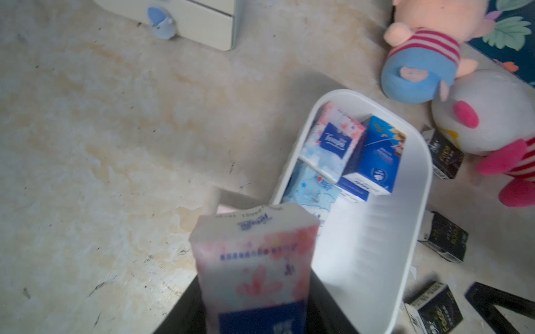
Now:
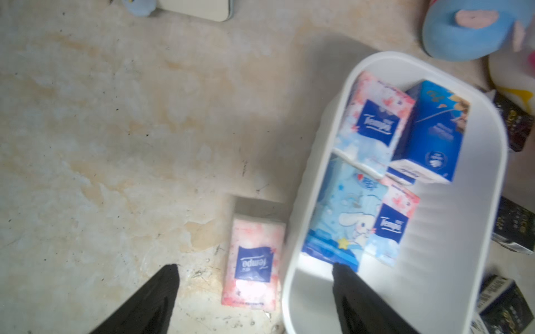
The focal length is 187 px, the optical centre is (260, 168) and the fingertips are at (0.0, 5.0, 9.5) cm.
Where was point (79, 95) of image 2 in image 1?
[102, 92]
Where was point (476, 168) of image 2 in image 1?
[411, 186]
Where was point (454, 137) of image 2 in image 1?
[393, 159]
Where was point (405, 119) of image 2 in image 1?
[356, 140]
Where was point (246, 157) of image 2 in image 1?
[234, 158]
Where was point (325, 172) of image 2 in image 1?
[292, 172]
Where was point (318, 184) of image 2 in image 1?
[286, 180]
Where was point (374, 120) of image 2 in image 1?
[332, 138]
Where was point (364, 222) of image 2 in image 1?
[320, 214]
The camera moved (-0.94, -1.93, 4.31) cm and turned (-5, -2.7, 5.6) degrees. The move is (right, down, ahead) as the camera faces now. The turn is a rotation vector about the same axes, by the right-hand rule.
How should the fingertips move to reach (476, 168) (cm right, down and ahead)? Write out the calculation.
Same point in image 1: (411, 186)
Lens distortion: small
Without the rotation = (411, 186) rotated by (5, 2.7, -5.6) degrees = (426, 154)
Parallax in x = 426 - 476 = -50 px
Pixels from centre = 426 - 260 = 166 px
Depth = (focal length × move right - pixels from centre × move ahead) / parallax = (187 × (-0.94) - 166 × 4.31) / (-50) = (-175.78 - 715.46) / (-50) = -891.24 / (-50) = 17.8 cm
Right of the camera ≈ 20.7 cm
Down from the camera ≈ 0.1 cm
From the fingertips = (right, down, depth) - fingertips = (20.7, 0.1, 17.8) - (0.0, 5.0, 9.5) = (20.7, -4.9, 8.3) cm
Would the fingertips close on that exact spot? no
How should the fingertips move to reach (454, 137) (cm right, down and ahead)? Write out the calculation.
Same point in image 1: (393, 159)
Lens distortion: small
Without the rotation = (393, 159) rotated by (5, 2.7, -5.6) degrees = (406, 128)
Parallax in x = 406 - 454 = -48 px
Pixels from centre = 406 - 260 = 146 px
Depth = (focal length × move right - pixels from centre × move ahead) / parallax = (187 × (-0.94) - 146 × 4.31) / (-48) = (-175.78 - 629.26) / (-48) = -805.04 / (-48) = 16.8 cm
Right of the camera ≈ 17.6 cm
Down from the camera ≈ -2.6 cm
From the fingertips = (right, down, depth) - fingertips = (17.6, -2.6, 16.8) - (0.0, 5.0, 9.5) = (17.6, -7.6, 7.3) cm
Would the fingertips close on that exact spot? no
